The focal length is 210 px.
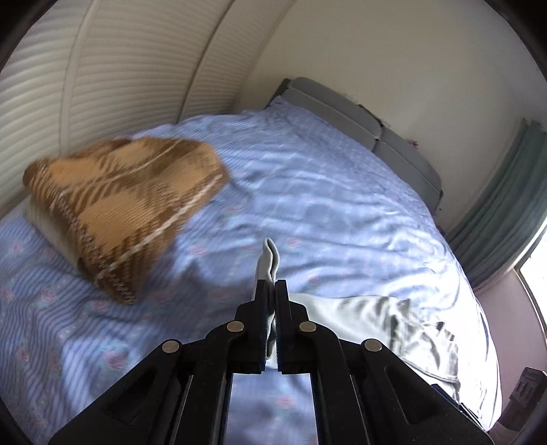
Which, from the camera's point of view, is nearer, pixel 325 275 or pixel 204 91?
pixel 325 275

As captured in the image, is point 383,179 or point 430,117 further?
point 430,117

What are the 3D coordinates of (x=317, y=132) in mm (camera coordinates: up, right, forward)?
(628, 292, 1197)

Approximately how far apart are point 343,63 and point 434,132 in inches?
46.29

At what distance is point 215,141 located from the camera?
0.458 meters

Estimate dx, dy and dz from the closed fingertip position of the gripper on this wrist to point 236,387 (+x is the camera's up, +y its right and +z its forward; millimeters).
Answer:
(-101, -30, 16)

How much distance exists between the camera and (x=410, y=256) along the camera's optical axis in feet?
1.631

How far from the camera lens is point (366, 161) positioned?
4.020 feet

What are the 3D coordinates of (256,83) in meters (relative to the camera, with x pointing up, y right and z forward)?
(1.496, -0.138, 1.713)

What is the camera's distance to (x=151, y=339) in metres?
0.149

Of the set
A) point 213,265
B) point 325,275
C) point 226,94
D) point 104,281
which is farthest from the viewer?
point 226,94

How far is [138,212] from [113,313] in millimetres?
98

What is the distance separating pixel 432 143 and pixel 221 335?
2.494m

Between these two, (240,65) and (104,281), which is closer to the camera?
(104,281)

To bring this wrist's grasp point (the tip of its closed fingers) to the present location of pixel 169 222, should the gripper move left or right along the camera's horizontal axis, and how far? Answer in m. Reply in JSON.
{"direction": "left", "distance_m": 0.096}

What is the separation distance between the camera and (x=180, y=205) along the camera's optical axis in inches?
7.76

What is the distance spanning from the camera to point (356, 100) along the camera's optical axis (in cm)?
159.9

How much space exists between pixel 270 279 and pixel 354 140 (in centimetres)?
175.1

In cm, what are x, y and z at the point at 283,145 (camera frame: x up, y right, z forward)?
(28.7, 4.1, 64.8)

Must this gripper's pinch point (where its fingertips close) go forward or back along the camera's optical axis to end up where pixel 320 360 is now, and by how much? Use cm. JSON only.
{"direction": "back", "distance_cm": 7.7}

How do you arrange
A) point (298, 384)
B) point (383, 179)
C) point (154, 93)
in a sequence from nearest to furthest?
point (298, 384), point (154, 93), point (383, 179)

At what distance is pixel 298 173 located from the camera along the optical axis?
0.516 m

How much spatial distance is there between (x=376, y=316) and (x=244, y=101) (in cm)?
219.5

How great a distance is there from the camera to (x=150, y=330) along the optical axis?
6.04 inches

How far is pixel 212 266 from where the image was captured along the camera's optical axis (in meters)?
0.232

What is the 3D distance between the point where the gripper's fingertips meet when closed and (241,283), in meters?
0.108

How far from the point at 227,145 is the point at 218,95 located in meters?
1.466
